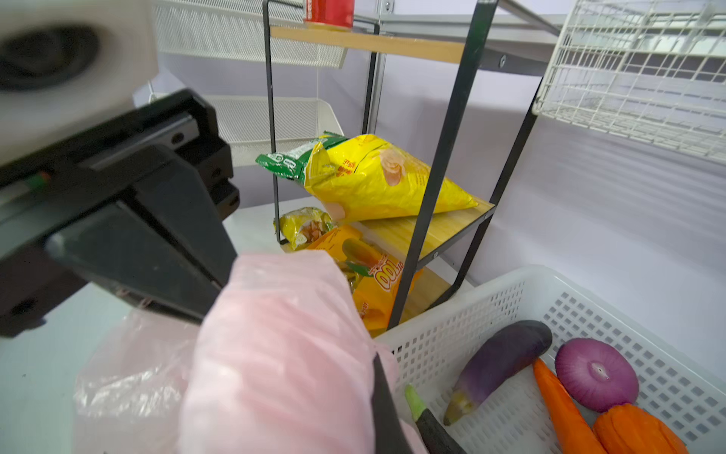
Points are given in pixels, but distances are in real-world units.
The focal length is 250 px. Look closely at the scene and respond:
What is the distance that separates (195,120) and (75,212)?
56 mm

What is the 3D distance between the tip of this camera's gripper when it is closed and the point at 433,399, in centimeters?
28.4

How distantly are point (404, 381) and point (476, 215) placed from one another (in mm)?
212

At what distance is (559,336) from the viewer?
14.51 inches

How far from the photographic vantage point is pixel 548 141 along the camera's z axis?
376 millimetres

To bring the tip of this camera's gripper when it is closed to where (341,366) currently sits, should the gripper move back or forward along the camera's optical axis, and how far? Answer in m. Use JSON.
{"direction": "back", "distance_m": 0.032}

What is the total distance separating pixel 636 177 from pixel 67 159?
1.597ft

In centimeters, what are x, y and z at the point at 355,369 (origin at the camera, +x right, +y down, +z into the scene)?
(-0.1, 3.6, 6.5)

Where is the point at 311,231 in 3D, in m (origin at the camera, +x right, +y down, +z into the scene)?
(-0.087, 0.020, 0.467)

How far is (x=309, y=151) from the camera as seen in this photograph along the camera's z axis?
37.0cm

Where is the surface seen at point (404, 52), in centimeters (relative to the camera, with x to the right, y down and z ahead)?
(3.6, -12.0, 19.6)

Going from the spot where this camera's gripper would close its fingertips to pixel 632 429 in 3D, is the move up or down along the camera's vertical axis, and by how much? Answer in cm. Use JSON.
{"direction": "down", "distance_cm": 14.5}

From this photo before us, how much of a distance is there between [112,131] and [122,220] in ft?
0.111

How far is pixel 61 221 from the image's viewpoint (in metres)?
0.076

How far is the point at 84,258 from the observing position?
0.077 metres

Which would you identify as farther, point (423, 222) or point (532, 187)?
point (532, 187)

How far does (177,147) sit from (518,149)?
365 mm

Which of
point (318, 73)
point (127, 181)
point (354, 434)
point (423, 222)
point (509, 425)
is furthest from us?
point (318, 73)

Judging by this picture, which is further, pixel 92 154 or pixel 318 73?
pixel 318 73

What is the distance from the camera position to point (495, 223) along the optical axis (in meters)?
0.471

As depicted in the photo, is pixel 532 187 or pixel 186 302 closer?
pixel 186 302

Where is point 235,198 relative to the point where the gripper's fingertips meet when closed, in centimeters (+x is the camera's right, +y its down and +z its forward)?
(-7.2, -6.2, 5.7)

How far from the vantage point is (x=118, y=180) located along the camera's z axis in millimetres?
87

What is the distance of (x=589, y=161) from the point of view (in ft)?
1.120

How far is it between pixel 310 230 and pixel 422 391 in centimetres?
28.9

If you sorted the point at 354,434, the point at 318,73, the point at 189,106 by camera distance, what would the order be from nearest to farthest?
1. the point at 354,434
2. the point at 189,106
3. the point at 318,73

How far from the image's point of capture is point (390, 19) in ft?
1.858
